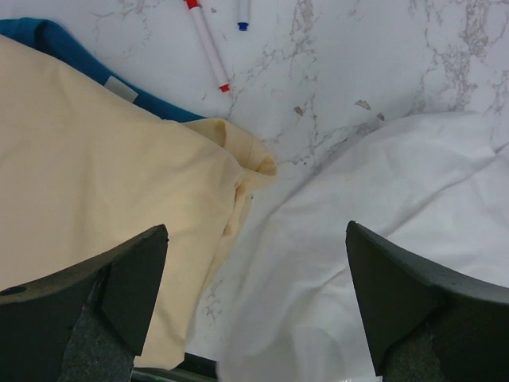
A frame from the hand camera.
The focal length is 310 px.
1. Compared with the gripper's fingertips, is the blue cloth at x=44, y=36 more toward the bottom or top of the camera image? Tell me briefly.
The blue cloth at x=44, y=36 is nearer the top of the camera image than the gripper's fingertips.
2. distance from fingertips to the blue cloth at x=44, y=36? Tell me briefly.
approx 0.254 metres
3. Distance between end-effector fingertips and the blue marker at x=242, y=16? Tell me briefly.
My estimate: 0.203 metres.
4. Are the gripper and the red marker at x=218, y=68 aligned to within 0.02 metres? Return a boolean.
False
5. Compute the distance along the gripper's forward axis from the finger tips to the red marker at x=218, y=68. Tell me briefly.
Approx. 0.175 metres.
